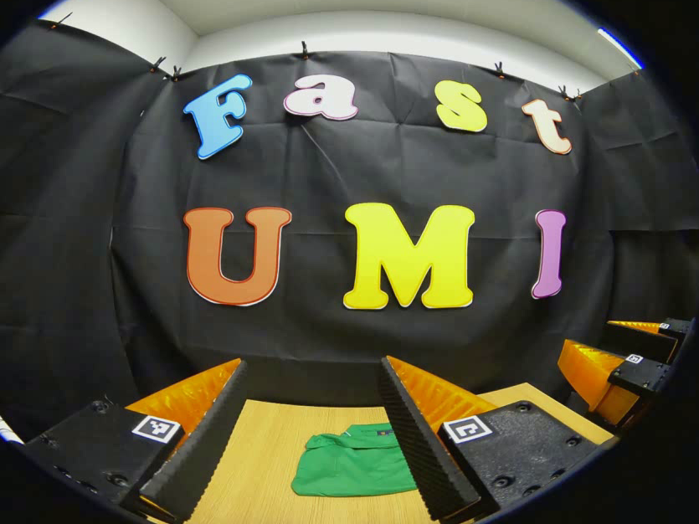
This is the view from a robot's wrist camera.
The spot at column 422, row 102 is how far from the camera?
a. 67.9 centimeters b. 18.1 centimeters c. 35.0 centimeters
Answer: a. 67.9 centimeters
